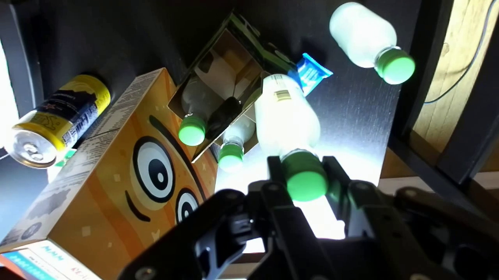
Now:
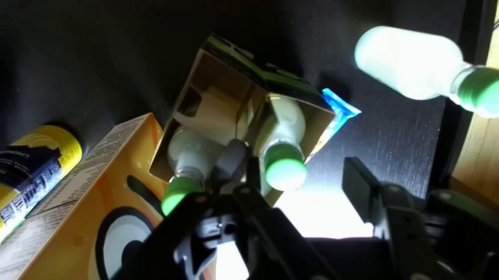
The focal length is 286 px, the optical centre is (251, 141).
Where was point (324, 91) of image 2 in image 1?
[304, 55]
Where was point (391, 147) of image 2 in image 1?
[359, 103]
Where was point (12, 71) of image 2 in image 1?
[55, 30]
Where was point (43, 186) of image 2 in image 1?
[86, 121]
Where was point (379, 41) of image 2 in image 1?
[345, 17]
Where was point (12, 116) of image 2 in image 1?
[55, 66]
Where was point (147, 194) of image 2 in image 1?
[163, 130]
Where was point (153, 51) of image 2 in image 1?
[166, 17]
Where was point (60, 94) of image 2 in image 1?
[93, 49]
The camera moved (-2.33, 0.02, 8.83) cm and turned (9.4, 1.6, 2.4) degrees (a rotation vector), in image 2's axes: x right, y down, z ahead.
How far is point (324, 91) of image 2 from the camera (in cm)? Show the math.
Match in image 1: (304, 55)
Lens distortion: small
With the camera's turn undone = (304, 55) rotated by (-9.4, -1.6, -2.4) degrees = (292, 103)
Shift in x = 292 - 324 = -32 px
Pixels from centre = 292 - 251 = 41 px
Depth = (focal length * move right - pixels from centre * move ahead) / shift = (286 * (-2.33) - 41 * 8.83) / (-32) = (-666.38 - 362.03) / (-32) = -1028.41 / (-32) = 32.1 cm
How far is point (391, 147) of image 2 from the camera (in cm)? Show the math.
Match in image 1: (359, 103)
Lens distortion: small
With the camera's turn undone = (359, 103) rotated by (-9.4, -1.6, -2.4) degrees = (348, 146)
Shift in x = 348 - 391 = -43 px
Pixels from centre = 348 - 251 = 97 px
Depth = (focal length * move right - pixels from centre * move ahead) / shift = (286 * (-2.33) - 97 * 8.83) / (-43) = (-666.38 - 856.51) / (-43) = -1522.89 / (-43) = 35.4 cm
